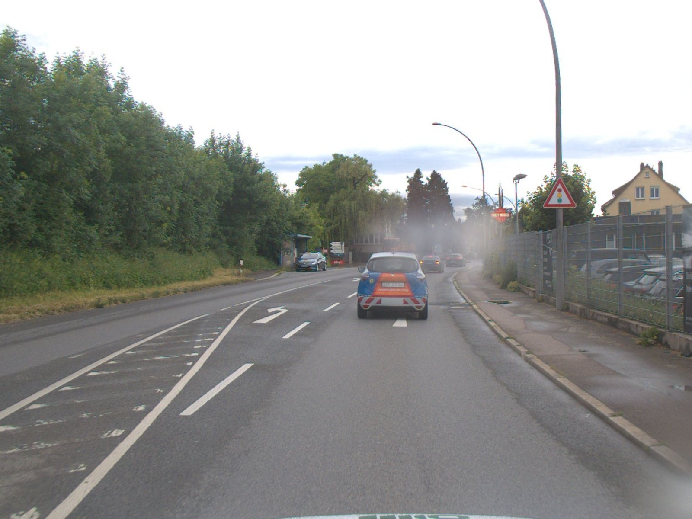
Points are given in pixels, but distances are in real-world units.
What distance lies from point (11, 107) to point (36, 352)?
11.5m

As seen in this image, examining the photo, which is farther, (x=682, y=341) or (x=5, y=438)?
(x=682, y=341)

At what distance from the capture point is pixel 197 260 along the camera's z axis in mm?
36698

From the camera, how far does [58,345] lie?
11.7 meters

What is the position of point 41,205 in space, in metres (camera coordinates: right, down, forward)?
(-9.70, -1.64, 22.75)

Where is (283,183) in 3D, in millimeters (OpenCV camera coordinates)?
(-5508, -6432, 62454)

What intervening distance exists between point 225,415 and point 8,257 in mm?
15711

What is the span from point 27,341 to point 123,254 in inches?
668

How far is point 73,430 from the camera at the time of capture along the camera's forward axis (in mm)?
6064

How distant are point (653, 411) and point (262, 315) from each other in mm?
11392

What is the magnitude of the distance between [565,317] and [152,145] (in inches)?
795

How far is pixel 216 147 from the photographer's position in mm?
48939

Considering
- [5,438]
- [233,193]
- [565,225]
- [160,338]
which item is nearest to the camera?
[5,438]

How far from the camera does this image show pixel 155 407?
6.95 m

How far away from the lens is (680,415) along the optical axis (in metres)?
6.25

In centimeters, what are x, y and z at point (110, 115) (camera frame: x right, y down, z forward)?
(-843, -490, 2533)

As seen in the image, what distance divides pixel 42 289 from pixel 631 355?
1644cm

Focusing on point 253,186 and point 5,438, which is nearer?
point 5,438

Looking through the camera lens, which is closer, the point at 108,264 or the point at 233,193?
the point at 108,264

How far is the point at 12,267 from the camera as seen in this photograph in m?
19.2

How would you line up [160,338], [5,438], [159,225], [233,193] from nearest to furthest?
1. [5,438]
2. [160,338]
3. [159,225]
4. [233,193]

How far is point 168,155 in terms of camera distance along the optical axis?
35.4 metres

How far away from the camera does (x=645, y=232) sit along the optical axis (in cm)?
1196
